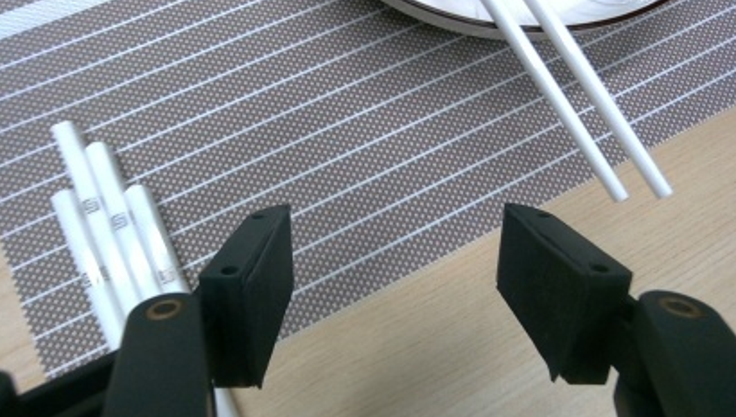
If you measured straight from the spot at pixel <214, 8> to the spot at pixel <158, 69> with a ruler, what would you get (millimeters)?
34 mm

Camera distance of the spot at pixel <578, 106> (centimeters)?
15.9 cm

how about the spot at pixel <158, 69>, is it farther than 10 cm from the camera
Yep

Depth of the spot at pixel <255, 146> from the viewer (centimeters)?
14.8 cm

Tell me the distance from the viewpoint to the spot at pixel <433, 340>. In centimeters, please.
13.8 cm

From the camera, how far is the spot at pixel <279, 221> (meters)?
0.090 m

